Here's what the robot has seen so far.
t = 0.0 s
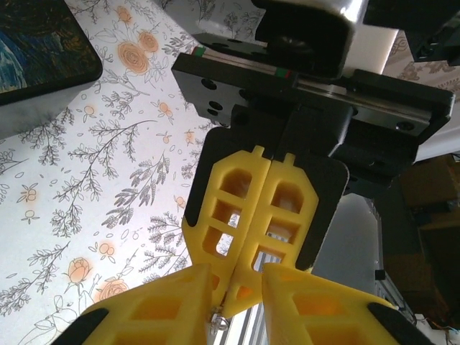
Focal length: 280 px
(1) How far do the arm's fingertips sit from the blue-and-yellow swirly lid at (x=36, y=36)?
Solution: Approx. 17.8 cm
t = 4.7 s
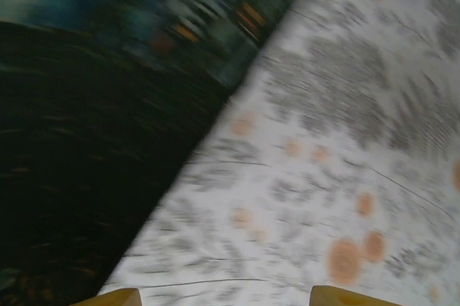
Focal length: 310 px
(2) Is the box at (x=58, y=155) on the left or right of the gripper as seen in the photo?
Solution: Left
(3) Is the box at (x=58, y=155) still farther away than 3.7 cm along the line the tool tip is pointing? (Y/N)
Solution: Y
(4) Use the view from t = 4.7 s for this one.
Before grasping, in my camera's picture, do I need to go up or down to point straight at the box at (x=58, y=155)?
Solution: Up
